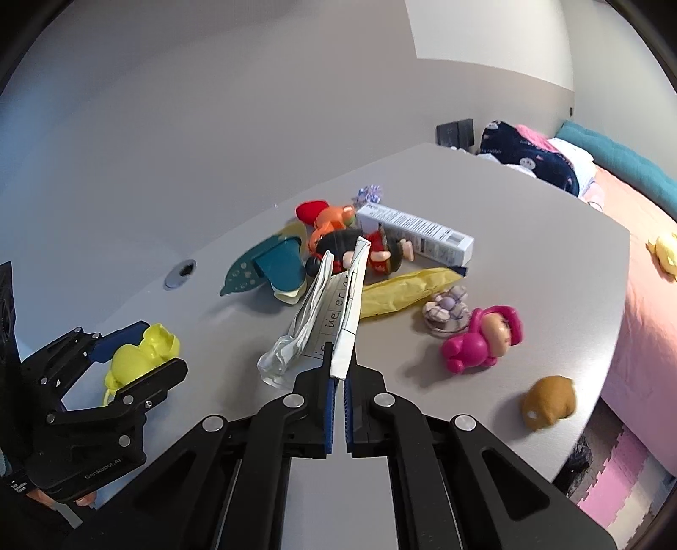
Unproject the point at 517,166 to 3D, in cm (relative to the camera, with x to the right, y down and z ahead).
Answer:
(44.8, -29.8, 48.6)

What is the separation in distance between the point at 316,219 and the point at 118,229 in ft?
1.005

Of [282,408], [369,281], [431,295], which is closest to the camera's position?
[282,408]

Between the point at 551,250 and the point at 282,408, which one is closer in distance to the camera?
the point at 282,408

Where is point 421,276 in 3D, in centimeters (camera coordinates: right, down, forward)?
(7.2, -0.8, 21.9)

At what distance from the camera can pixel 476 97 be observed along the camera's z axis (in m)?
0.535

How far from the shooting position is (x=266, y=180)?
0.392 meters

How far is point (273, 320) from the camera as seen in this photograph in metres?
0.251

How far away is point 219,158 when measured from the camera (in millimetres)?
328

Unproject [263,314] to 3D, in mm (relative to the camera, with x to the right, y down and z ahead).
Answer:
(-77, 30, 259)

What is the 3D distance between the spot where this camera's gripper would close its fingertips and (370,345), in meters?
0.086

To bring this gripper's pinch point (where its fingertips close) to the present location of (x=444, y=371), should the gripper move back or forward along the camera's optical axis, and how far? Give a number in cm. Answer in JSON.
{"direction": "forward", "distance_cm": 5.1}

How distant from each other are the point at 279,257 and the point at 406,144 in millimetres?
444

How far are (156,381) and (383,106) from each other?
0.549 meters

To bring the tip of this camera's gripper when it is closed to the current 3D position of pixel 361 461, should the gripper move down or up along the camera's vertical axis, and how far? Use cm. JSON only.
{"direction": "down", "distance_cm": 8.4}

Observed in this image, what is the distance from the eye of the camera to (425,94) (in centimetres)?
45.2

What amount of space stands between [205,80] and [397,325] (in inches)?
15.73

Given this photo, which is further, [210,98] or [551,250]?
[210,98]

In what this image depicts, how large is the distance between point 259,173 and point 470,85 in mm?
638

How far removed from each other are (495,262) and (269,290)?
24.9 cm

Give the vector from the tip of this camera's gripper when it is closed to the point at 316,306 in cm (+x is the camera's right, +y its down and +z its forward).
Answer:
(-1.3, -2.6, 0.9)

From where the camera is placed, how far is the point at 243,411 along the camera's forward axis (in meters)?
0.188

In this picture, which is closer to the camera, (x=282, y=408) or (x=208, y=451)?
(x=208, y=451)

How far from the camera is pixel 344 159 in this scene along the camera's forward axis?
44.9cm

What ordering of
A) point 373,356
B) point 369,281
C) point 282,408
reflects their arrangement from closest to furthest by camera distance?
point 282,408 → point 373,356 → point 369,281

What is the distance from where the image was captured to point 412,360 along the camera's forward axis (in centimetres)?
19.3

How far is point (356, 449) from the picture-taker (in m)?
0.066
